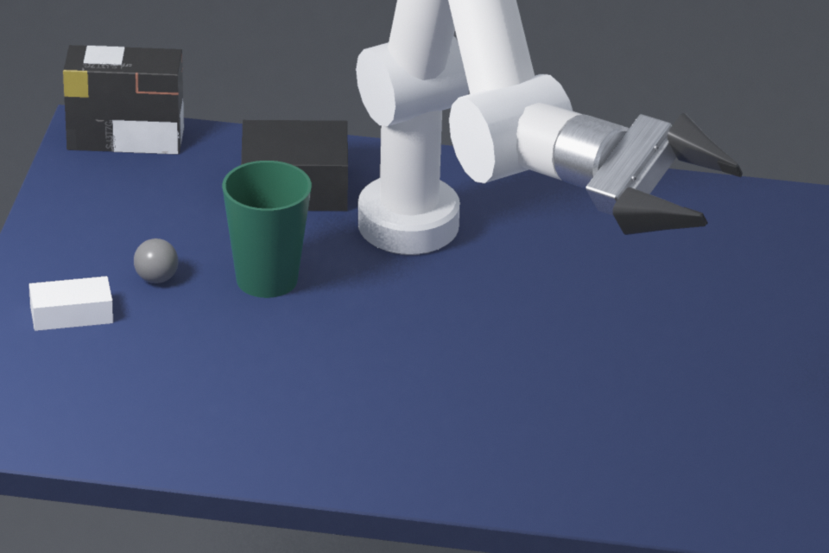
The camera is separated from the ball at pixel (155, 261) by 2.96m.
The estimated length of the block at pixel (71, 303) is 0.07m.
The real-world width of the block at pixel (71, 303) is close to 0.05m.
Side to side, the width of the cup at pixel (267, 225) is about 0.07m.
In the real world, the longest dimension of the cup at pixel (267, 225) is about 0.13m.
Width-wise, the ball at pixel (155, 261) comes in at 0.04m.
